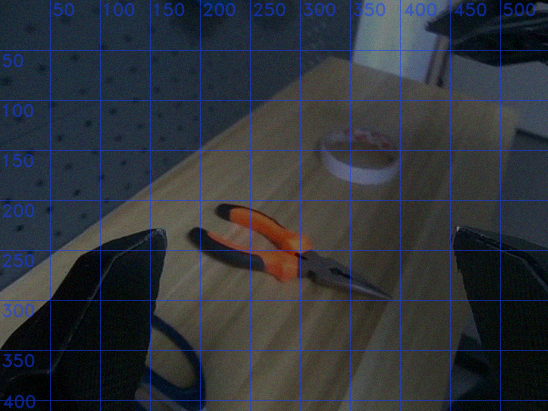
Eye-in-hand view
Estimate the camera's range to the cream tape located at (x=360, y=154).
18.8 in.
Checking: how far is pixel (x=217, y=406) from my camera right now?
10.1 in.
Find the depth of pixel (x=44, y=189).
11.6 in.
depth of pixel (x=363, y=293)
12.3 in.
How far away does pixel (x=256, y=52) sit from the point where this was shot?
18.8 in.
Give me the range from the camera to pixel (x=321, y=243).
14.4 in.
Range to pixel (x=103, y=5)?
10.8 in.
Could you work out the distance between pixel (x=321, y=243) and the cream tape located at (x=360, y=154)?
6.1 in.
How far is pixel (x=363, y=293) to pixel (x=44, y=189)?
9.5 in.
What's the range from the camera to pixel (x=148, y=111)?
14.1 in.
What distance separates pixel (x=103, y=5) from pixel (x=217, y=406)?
10.5 in.
